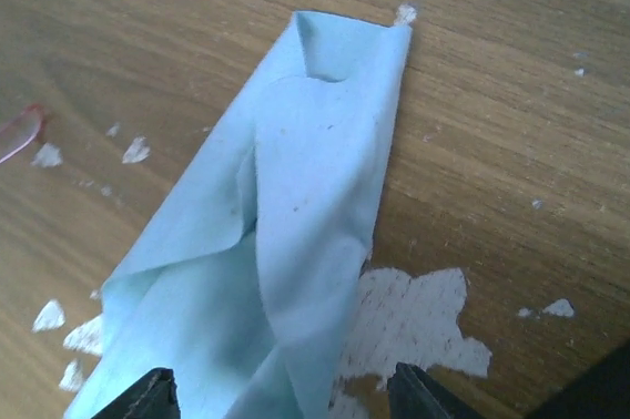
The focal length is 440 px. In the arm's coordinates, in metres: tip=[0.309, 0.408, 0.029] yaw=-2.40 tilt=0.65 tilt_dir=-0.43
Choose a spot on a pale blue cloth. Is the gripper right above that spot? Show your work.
Pale blue cloth: at (232, 293)
Where the gripper would land: (290, 387)
Offset right in the picture ≈ -0.017 m
Offset up in the picture ≈ 0.021 m
Picture right, in the arm's axes = (cos(yaw), sin(yaw)) = (cos(-2.40), sin(-2.40)) = (-0.737, -0.675)
Picture up, in the arm's axes = (-sin(yaw), cos(yaw)) = (0.675, -0.737)
Move = offset right × picture right + offset up × picture up = -0.017 × (-0.737, -0.675) + 0.021 × (0.675, -0.737) = (0.027, -0.004) m
New position = tip + move = (0.309, 0.408) + (0.027, -0.004) = (0.336, 0.404) m
Distance to move = √(0.027² + (-0.004)²) = 0.027 m
Lined up (within 0.02 m)? 0.027 ≥ 0.02, so no
